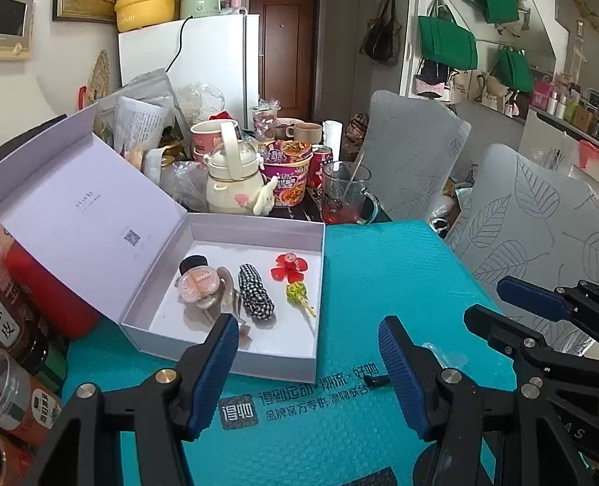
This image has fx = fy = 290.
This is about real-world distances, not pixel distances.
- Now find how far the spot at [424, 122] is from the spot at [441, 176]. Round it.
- In the real scene, the spot at [441, 176] and the spot at [424, 122] are separated by 19 cm, point to point.
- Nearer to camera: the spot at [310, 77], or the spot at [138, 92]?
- In this photo, of the spot at [310, 77] and the spot at [138, 92], the one closer to the camera is the spot at [138, 92].
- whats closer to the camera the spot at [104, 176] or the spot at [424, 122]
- For the spot at [104, 176] versus the spot at [424, 122], closer to the camera is the spot at [104, 176].
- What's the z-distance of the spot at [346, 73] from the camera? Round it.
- The spot at [346, 73] sits 277 cm from the camera.
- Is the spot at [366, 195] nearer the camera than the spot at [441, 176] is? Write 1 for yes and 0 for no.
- 1
